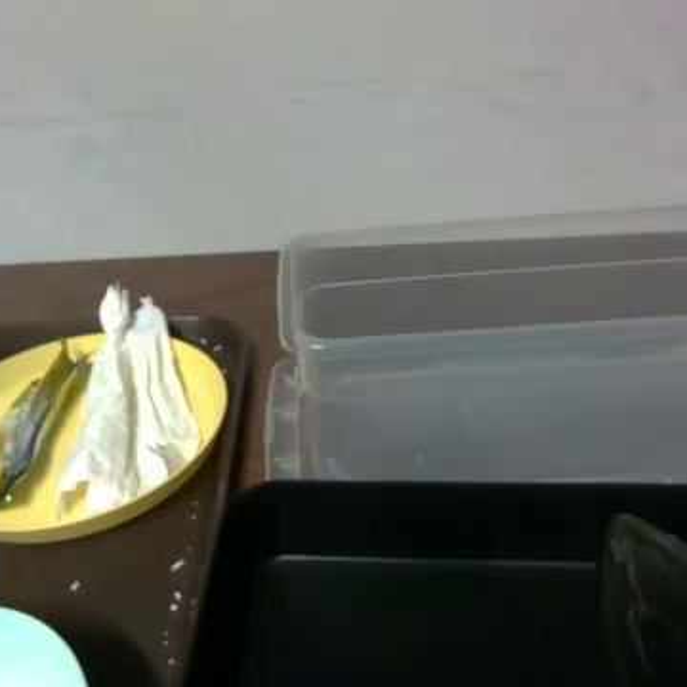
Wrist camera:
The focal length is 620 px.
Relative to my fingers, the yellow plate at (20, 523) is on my left.
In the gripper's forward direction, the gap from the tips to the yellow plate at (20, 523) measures 0.179 metres.
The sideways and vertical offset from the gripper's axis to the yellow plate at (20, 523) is 0.138 metres to the left and 0.148 metres down.
